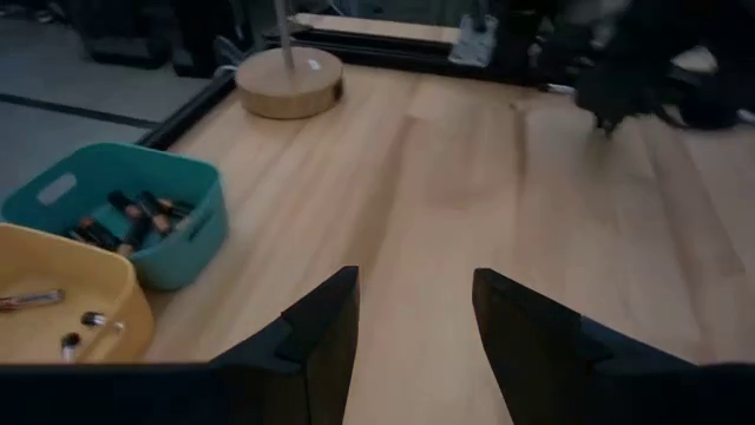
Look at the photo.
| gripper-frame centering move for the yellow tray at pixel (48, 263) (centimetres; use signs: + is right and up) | -26.2, -7.7 |
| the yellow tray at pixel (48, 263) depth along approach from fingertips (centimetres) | 16.0 |
